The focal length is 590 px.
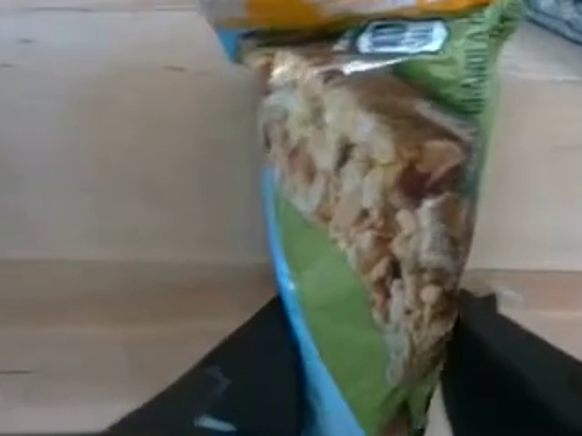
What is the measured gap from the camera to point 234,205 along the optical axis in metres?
0.103

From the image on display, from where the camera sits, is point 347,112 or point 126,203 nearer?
point 347,112

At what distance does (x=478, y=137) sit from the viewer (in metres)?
0.077

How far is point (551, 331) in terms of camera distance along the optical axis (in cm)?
11.0

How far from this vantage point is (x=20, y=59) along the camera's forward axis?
0.094 meters

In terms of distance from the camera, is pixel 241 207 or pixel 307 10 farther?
pixel 241 207

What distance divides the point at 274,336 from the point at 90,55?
5.2cm

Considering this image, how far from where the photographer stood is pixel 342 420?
85mm

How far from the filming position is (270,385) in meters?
0.069

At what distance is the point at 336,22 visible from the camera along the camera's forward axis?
0.262 feet

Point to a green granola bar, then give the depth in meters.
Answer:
(367, 203), 0.076 meters

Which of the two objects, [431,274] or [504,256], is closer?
[431,274]

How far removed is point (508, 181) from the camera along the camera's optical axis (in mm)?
97

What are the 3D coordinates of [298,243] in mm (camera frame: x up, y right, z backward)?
(-3, 1, -81)

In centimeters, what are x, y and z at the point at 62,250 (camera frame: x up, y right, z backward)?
(-0.6, -4.2, -11.1)

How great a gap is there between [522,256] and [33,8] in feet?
0.294

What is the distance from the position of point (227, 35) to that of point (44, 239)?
0.053 m
